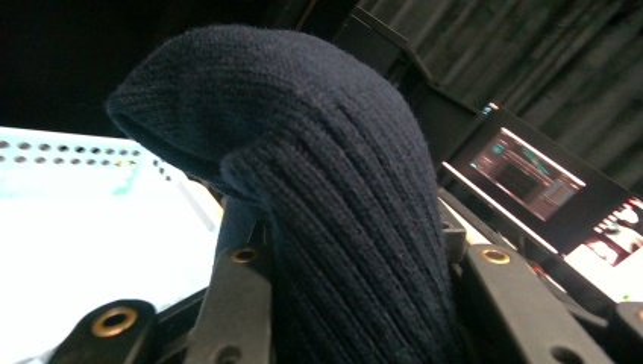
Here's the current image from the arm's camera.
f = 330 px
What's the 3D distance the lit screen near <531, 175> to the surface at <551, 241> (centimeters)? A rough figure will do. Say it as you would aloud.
twenty-eight centimetres
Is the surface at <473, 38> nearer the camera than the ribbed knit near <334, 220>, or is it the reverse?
the ribbed knit near <334, 220>
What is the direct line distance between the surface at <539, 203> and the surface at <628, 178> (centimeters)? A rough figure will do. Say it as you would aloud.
fifty-four centimetres
